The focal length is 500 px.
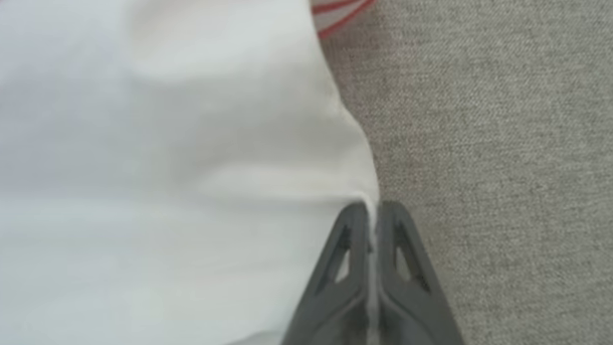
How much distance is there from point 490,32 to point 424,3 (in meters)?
0.021

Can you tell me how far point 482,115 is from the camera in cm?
12.5

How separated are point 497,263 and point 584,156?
0.037 m

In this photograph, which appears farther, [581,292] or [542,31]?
[542,31]

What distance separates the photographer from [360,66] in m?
0.136

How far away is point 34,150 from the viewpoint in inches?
4.96

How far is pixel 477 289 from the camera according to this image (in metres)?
0.112

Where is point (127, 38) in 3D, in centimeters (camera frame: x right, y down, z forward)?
(-3.8, -2.9, 11.5)

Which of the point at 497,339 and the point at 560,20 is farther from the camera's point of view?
the point at 560,20

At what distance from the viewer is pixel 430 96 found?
130 millimetres

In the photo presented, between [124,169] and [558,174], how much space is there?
0.348 ft

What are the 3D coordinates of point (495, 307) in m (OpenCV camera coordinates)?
(0.045, 0.032, 0.110)

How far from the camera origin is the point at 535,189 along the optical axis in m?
0.117

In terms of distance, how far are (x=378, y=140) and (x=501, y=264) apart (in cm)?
4.4

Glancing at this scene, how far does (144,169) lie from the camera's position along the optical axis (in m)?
0.123

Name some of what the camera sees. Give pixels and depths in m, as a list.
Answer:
- white short sleeve (77, 187): 0.126 m

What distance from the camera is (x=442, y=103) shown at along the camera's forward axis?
12.8 cm
